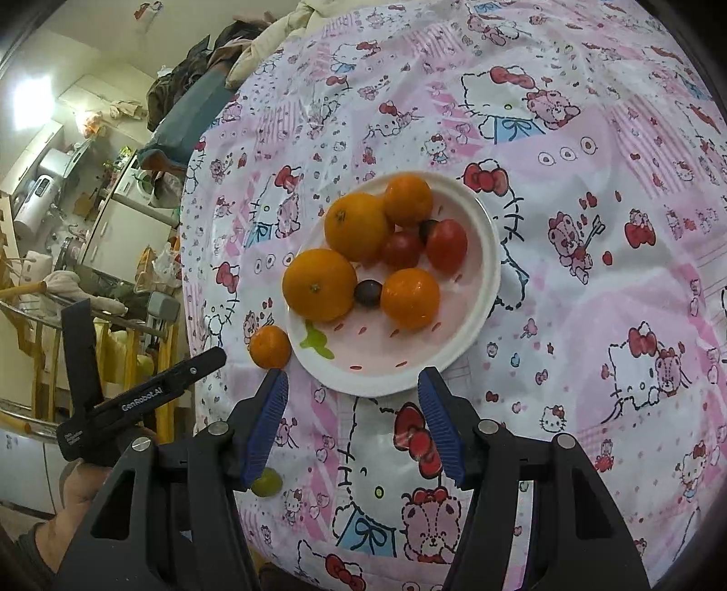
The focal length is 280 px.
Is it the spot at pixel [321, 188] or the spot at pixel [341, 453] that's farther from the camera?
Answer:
The spot at pixel [321, 188] is more distant.
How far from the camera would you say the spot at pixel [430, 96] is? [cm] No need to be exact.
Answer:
That's 26 centimeters.
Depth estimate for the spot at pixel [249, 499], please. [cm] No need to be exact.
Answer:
Looks like 24 centimeters.
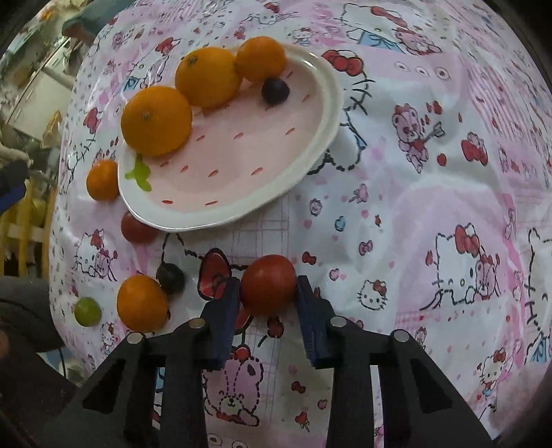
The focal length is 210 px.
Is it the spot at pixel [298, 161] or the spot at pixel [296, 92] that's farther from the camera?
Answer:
The spot at pixel [296, 92] is more distant.
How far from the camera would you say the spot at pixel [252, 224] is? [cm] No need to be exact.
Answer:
That's 14 centimeters.
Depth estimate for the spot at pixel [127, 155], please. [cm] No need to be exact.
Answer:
Looks like 16 centimeters.
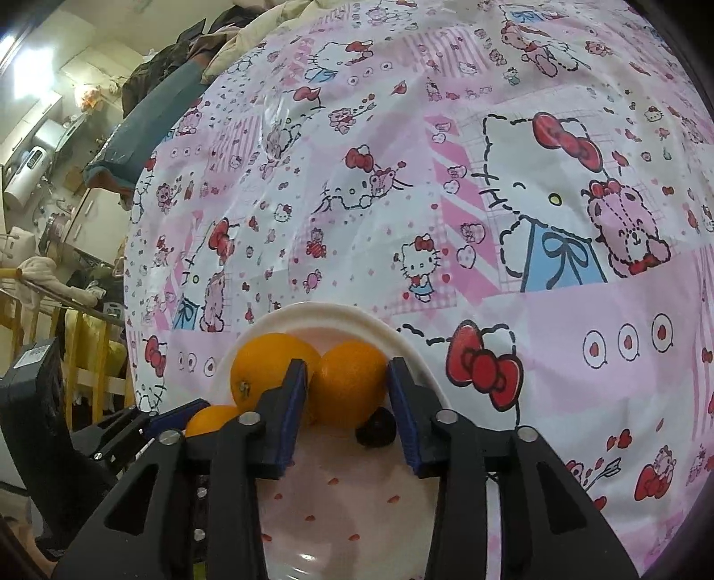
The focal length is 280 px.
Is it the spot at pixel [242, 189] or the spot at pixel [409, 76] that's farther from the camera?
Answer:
The spot at pixel [242, 189] is more distant.
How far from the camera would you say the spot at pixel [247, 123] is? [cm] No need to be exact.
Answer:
That's 34 centimeters.
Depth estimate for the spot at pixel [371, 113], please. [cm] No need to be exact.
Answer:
Looks like 22 centimeters.
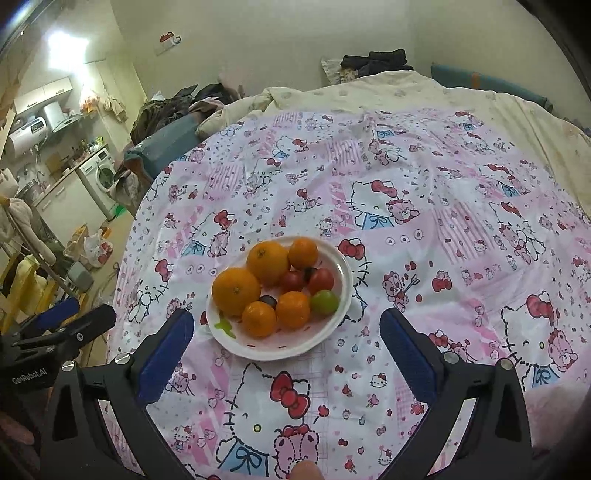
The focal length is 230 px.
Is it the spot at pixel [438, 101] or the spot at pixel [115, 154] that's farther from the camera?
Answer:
The spot at pixel [115, 154] is more distant.
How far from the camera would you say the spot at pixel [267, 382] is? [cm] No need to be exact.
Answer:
That's 23 centimeters.
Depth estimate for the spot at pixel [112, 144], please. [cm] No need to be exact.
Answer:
Looks like 208 centimeters.
